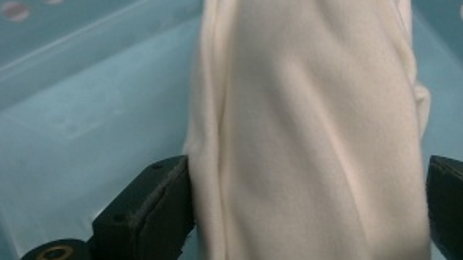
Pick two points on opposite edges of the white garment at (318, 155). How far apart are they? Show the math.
Actual size ≈ 5.3 cm
Endpoints: (189, 155), (419, 155)
Apparent size = 419 - 189 = 230 px
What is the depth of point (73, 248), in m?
0.063
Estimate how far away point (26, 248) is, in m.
0.129
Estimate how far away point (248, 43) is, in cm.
8.1
